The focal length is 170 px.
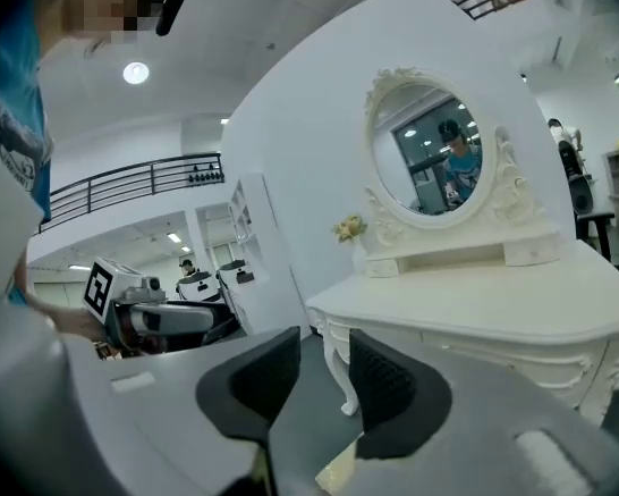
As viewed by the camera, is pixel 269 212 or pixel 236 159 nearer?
pixel 269 212

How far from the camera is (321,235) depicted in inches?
47.93

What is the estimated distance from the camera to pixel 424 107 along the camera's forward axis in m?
0.47

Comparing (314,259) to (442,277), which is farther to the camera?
(314,259)

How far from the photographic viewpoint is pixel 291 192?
4.553 ft

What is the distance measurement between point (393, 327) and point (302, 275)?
4.239ft

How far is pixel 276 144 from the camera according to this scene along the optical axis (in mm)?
1396

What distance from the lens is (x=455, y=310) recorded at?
289 millimetres

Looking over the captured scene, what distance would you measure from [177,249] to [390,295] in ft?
18.78

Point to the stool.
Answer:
(339, 471)

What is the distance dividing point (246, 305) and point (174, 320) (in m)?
1.57

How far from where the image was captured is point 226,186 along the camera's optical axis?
3.50 meters

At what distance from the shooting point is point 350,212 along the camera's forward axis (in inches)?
36.54

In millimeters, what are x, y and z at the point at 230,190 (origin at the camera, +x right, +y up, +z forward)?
(-1554, 1125, 3161)

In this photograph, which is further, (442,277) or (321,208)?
(321,208)

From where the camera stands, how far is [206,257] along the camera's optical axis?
10.533ft

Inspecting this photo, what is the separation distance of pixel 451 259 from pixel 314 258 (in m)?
0.99

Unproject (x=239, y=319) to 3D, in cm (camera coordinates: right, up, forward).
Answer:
(-101.3, -102.1, 230.7)
